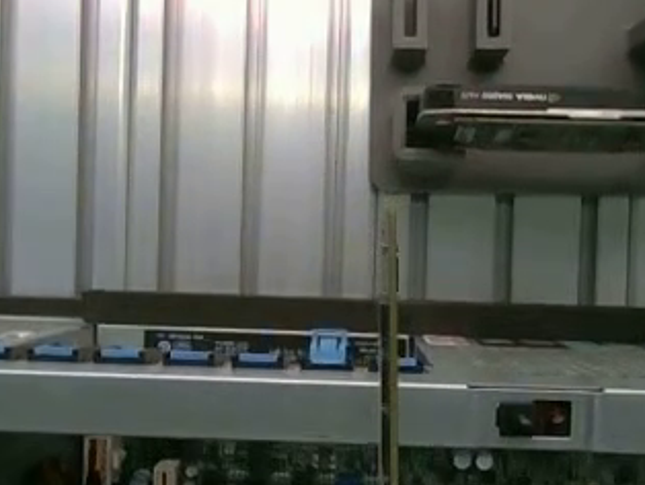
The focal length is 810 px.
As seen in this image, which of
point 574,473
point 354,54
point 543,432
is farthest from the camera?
point 354,54

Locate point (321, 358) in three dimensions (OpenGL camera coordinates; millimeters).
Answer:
(0, -35, -242)

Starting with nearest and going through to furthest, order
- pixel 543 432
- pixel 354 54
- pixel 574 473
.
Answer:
pixel 543 432 → pixel 574 473 → pixel 354 54

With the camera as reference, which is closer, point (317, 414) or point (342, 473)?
point (317, 414)

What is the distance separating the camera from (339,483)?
35.8 cm

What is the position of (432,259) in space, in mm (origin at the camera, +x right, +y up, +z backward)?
(52, -9, -380)

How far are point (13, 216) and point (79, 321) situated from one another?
2.39 inches

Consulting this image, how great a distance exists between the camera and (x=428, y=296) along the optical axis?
0.379 metres

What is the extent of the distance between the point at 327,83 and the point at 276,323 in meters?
0.115

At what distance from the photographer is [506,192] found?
14.85 inches

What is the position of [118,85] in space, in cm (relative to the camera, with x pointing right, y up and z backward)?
(-9.7, 7.4, -38.9)

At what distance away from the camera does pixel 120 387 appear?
216 mm

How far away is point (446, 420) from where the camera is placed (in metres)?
0.212

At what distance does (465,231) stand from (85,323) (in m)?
0.181

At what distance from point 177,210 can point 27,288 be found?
0.081 meters

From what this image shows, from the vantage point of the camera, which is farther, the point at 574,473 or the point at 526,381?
the point at 574,473

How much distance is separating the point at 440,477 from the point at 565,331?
8.7cm

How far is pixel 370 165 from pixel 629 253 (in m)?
0.128

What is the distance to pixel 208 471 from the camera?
0.363 metres

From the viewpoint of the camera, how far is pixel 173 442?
0.365 metres

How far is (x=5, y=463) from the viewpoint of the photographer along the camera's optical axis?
0.943 feet

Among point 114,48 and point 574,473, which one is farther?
point 114,48

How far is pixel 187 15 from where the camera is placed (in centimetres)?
38.9
